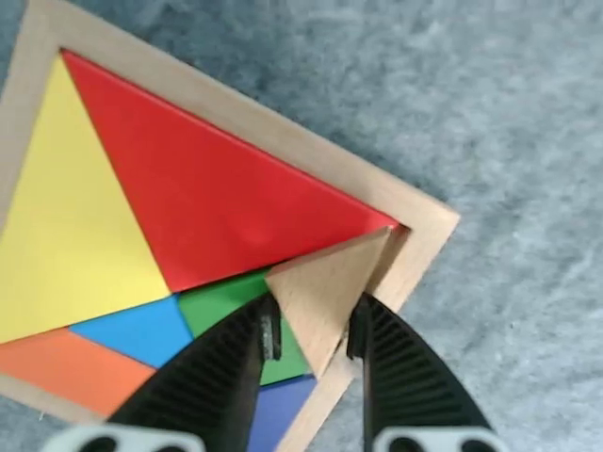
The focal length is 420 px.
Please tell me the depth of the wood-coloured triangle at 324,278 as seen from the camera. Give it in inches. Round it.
4 inches
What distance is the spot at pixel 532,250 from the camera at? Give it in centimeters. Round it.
13 centimeters
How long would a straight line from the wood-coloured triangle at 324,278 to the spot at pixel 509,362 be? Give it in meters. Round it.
0.07 meters
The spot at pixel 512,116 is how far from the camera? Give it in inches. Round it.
5 inches
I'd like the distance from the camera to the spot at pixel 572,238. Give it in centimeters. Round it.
13 centimeters
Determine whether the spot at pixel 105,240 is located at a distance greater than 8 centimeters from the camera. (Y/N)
Y
